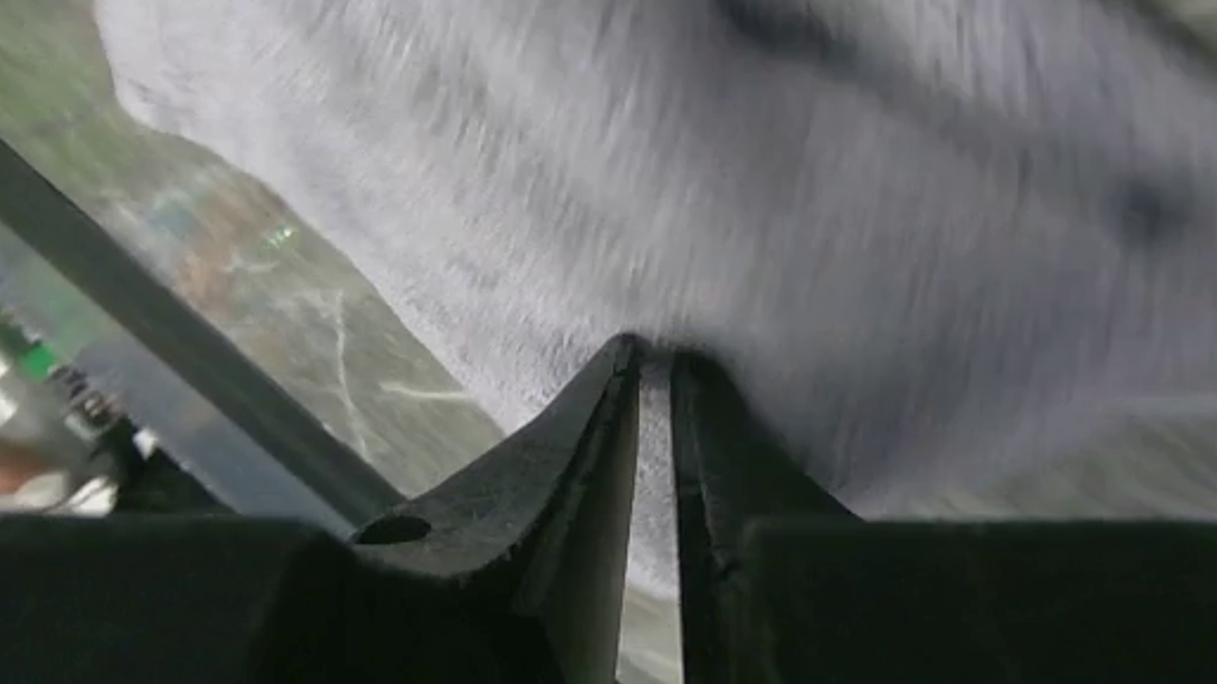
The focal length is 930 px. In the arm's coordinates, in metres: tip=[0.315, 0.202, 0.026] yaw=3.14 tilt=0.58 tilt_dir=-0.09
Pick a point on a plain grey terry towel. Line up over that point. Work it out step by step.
Plain grey terry towel: pixel (581, 5)
Going straight down, the gripper lands at: (652, 358)
Gap right in the image ≈ -0.010 m
Gap up in the image ≈ 0.061 m
Image right, in the arm's axes = (cos(yaw), sin(yaw)) = (cos(3.14), sin(3.14)) = (-1.000, 0.002)
Image up, in the arm's axes = (-sin(yaw), cos(yaw)) = (-0.002, -1.000)
Move = gap right × image right + gap up × image up = -0.010 × (-1.000, 0.002) + 0.061 × (-0.002, -1.000) = (0.010, -0.061) m
Target = tip + move = (0.315, 0.202) + (0.010, -0.061) = (0.325, 0.141) m
Distance to move = √(0.010² + (-0.061)²) = 0.062 m
Already lined up (within 0.02 m)? 0.062 ≥ 0.02, so no
